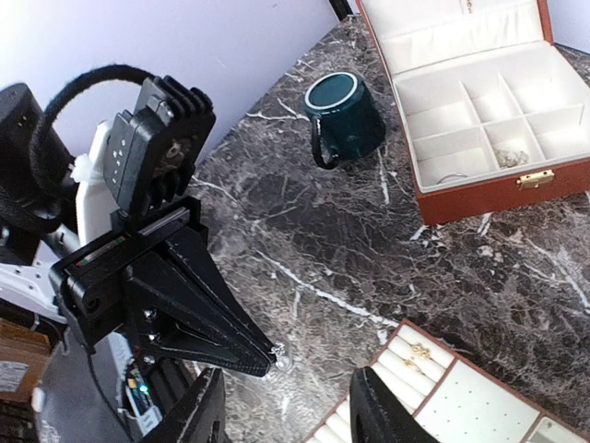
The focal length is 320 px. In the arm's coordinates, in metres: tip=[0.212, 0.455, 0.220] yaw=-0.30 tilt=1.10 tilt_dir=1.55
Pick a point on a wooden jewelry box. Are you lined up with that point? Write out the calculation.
Wooden jewelry box: at (492, 103)
Going straight down, the gripper lands at: (398, 391)
Error right in the image ≈ 0.191 m
Error up in the image ≈ 0.295 m
Image right, in the arm's axes = (cos(yaw), sin(yaw)) = (cos(-0.30), sin(-0.30)) = (0.955, -0.296)
Image up, in the arm's axes = (-sin(yaw), cos(yaw)) = (0.296, 0.955)
Move = error right × image right + error up × image up = 0.191 × (0.955, -0.296) + 0.295 × (0.296, 0.955) = (0.270, 0.225) m
Goal = tip + move = (0.212, 0.455) + (0.270, 0.225) = (0.482, 0.680) m
Distance to move = √(0.270² + 0.225²) = 0.351 m
Lined up (within 0.02 m)? 0.351 ≥ 0.02, so no
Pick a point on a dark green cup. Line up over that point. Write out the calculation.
Dark green cup: at (347, 124)
Going straight down, the gripper lands at: (398, 391)
Error right in the image ≈ 0.003 m
Error up in the image ≈ 0.281 m
Image right, in the arm's axes = (cos(yaw), sin(yaw)) = (cos(-0.30), sin(-0.30)) = (0.955, -0.296)
Image up, in the arm's axes = (-sin(yaw), cos(yaw)) = (0.296, 0.955)
Move = error right × image right + error up × image up = 0.003 × (0.955, -0.296) + 0.281 × (0.296, 0.955) = (0.086, 0.267) m
Goal = tip + move = (0.212, 0.455) + (0.086, 0.267) = (0.298, 0.722) m
Distance to move = √(0.086² + 0.267²) = 0.281 m
Lined up already (within 0.02 m)? 0.281 ≥ 0.02, so no
